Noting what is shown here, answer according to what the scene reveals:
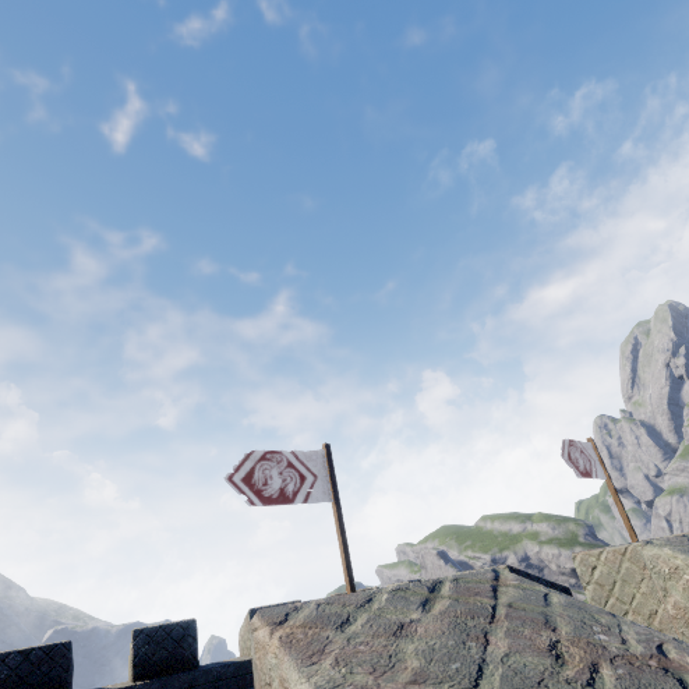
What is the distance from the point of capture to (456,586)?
199 cm

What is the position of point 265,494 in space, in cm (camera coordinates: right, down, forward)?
(-201, 388, 1061)

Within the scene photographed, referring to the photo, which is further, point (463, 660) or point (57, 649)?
point (57, 649)

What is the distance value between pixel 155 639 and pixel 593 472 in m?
15.0

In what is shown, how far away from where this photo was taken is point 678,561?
2636 mm

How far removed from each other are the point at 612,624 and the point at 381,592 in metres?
0.88

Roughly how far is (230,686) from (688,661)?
10.2 m

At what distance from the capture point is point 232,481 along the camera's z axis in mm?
10364

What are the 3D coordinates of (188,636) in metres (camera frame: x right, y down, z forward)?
(-3.46, 6.56, 8.95)

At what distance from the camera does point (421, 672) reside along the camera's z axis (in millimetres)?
1285

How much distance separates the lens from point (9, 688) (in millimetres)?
7234

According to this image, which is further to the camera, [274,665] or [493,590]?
[493,590]

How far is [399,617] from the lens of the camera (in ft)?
5.43

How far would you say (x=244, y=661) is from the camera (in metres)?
8.94

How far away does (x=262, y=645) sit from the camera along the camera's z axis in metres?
1.47

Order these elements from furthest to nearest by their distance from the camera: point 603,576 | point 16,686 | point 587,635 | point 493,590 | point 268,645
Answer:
point 16,686
point 603,576
point 493,590
point 587,635
point 268,645

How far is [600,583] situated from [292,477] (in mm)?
7142

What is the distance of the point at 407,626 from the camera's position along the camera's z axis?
62.2 inches

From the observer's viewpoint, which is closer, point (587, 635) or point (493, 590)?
point (587, 635)

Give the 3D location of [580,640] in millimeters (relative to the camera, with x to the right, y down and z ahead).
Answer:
(815, 1058, 1533)

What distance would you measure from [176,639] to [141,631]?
0.77 metres

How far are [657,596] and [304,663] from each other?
5.89 metres

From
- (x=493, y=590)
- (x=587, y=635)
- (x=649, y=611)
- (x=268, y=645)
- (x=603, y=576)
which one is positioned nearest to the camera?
(x=268, y=645)
